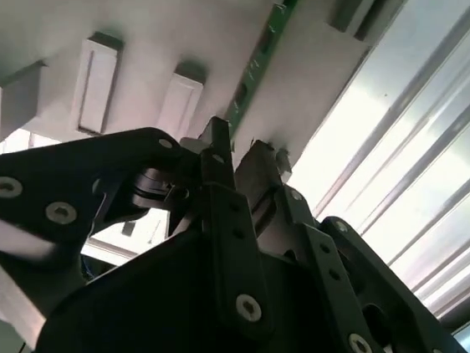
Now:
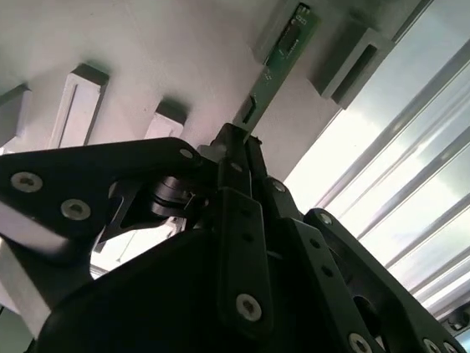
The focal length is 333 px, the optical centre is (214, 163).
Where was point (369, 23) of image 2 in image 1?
out of view
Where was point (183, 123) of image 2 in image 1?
[203, 83]
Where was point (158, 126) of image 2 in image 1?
[178, 88]
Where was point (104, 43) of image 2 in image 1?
[116, 6]
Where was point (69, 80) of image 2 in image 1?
[85, 47]
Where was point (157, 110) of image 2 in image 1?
[176, 72]
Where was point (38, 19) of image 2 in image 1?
out of view
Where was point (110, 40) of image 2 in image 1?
[123, 3]
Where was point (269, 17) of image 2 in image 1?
out of view
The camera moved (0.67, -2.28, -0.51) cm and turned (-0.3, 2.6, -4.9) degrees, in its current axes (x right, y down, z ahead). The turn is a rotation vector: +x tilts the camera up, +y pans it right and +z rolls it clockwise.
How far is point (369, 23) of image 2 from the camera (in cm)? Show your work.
In image 1: out of view, so can't triangulate
Depth ≈ 16.2 cm
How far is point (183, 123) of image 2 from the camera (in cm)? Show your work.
In image 1: (203, 83)
Lens distortion: small
Without the rotation = (203, 83) rotated by (0.3, -2.6, 4.9) degrees = (195, 80)
Parallax in y = 80 - 123 = -43 px
Pixels from centre = 80 - 163 = -83 px
Depth = (focal length · move down - pixels from centre · move ahead) / parallax = (333 · (-2.28) - (-83) · (-0.51)) / (-43) = (-759.24 - 42.33) / (-43) = -801.57 / (-43) = 18.6 cm
